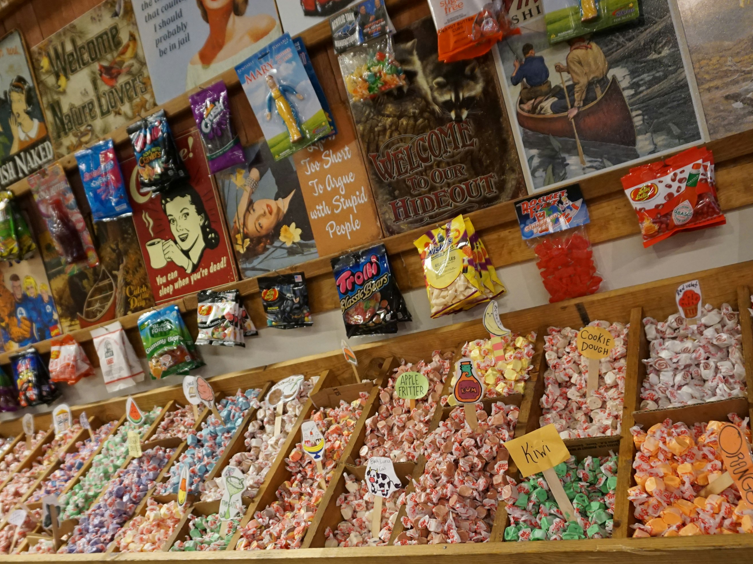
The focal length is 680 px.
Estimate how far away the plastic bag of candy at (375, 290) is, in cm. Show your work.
Opposite edges: (358, 250), (382, 333)
Actual size ≈ 31.8 cm
Size in pixels = √((382 − 358)² + (333 − 250)²) = 86 px
Distance = focal length × actual size / size in pixels = 680 × 31.8 / 86 = 251.4 cm
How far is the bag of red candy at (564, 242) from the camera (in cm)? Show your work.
Opposite edges: (546, 193), (576, 296)
Actual size ≈ 34.5 cm
Size in pixels = √((576 − 546)² + (296 − 193)²) = 107 px
Distance = focal length × actual size / size in pixels = 680 × 34.5 / 107 = 219.3 cm
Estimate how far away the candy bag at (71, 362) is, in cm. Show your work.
Opposite edges: (69, 334), (69, 384)
Actual size ≈ 25.9 cm
Size in pixels = 384 − 334 = 50 px
Distance = focal length × actual size / size in pixels = 680 × 25.9 / 50 = 352.2 cm
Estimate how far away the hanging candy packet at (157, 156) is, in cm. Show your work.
Opposite edges: (140, 119), (165, 189)
Actual size ≈ 32.1 cm
Size in pixels = √((165 − 140)² + (189 − 119)²) = 74 px
Distance = focal length × actual size / size in pixels = 680 × 32.1 / 74 = 295.0 cm
